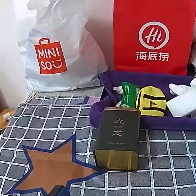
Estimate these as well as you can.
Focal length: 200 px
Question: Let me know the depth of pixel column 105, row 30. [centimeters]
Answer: About 66.7 cm from the camera.

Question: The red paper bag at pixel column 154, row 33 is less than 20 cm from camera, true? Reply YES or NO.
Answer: NO

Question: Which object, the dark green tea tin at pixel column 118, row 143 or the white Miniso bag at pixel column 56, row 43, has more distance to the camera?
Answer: Probably the white Miniso bag.

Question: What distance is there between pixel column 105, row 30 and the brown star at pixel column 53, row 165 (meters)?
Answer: Somewhere around 0.468 m.

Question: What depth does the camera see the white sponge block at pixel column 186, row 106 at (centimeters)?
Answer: Roughly 43.7 cm.

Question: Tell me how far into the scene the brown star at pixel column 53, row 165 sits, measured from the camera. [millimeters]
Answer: Depth: 393 mm.

